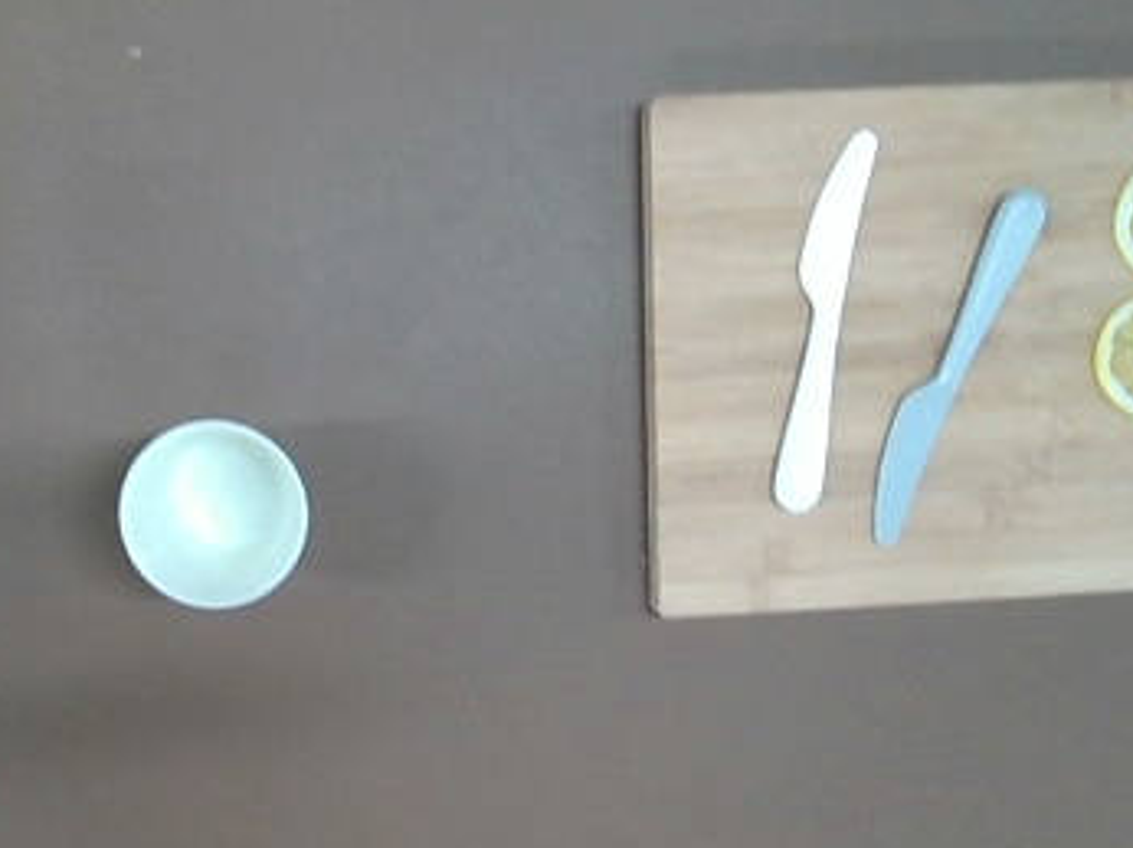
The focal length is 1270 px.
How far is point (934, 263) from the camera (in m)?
0.580
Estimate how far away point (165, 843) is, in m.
0.619
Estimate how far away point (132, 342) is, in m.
0.582
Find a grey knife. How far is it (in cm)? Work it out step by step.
Location: (1020, 217)
Edge pixels: (874, 523), (1029, 191)
Span in pixels = √((1029 - 874)² + (523 - 191)²) = 366 px
Actual span ≈ 16.7 cm
Depth = focal length × actual span / span in pixels = 1270 × 16.7 / 366 = 57.9 cm
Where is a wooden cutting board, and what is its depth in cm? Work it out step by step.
Location: (1049, 492)
Edge pixels: (990, 85), (1009, 598)
Span in pixels = √((1009 - 990)² + (598 - 85)²) = 513 px
Actual span ≈ 23.9 cm
Depth = focal length × actual span / span in pixels = 1270 × 23.9 / 513 = 59.2 cm
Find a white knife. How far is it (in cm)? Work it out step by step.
Location: (830, 234)
Edge pixels: (790, 508), (848, 143)
Span in pixels = √((848 - 790)² + (508 - 143)²) = 370 px
Actual span ≈ 16.7 cm
Depth = focal length × actual span / span in pixels = 1270 × 16.7 / 370 = 57.3 cm
